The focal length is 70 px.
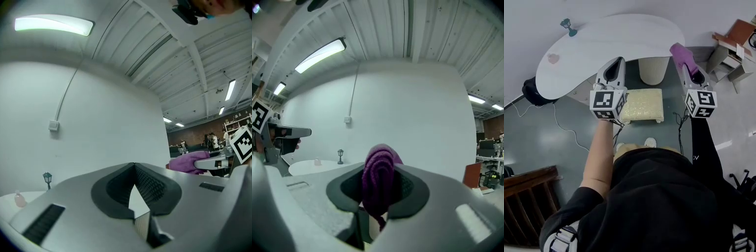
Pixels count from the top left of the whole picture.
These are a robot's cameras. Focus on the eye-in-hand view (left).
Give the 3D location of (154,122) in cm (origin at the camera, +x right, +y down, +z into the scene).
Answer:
(59.0, -7.6, 144.2)

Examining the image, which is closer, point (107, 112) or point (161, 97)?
point (107, 112)

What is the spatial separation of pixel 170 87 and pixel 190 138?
4709 mm

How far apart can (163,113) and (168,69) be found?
2.24m

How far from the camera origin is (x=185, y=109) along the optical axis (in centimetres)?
277.8

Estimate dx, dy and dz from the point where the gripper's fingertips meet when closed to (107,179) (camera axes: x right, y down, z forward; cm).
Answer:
(-4.2, 0.2, -4.3)

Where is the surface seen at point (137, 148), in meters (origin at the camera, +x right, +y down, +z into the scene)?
(0.160, 0.313, 1.014)

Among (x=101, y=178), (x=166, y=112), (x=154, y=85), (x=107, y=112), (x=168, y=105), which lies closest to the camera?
(x=101, y=178)

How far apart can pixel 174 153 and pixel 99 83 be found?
3.80m

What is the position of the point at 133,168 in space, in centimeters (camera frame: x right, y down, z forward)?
(1.0, 6.3, 9.9)

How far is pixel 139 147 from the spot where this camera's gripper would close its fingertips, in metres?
0.97

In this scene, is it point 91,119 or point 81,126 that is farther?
point 91,119

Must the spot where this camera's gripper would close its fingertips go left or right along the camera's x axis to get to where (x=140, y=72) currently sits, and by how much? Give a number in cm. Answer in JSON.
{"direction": "right", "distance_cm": 22.1}

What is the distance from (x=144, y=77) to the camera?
1474mm

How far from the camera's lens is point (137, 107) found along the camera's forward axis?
1261 mm

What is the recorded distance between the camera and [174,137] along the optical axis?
5.27 meters

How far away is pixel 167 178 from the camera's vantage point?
58mm

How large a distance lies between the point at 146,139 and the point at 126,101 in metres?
0.70

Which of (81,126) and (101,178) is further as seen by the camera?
(81,126)

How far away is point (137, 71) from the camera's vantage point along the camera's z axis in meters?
1.32

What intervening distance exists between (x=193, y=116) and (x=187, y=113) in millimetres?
790

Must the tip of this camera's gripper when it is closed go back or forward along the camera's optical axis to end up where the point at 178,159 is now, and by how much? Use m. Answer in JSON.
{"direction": "forward", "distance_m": 0.099}

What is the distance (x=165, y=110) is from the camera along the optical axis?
9.404 ft

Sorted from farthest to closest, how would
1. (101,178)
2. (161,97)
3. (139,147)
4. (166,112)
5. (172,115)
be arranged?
(172,115), (166,112), (161,97), (139,147), (101,178)

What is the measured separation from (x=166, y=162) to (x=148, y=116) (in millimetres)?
1037

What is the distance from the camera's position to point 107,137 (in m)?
0.83

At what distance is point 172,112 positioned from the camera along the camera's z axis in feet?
10.18
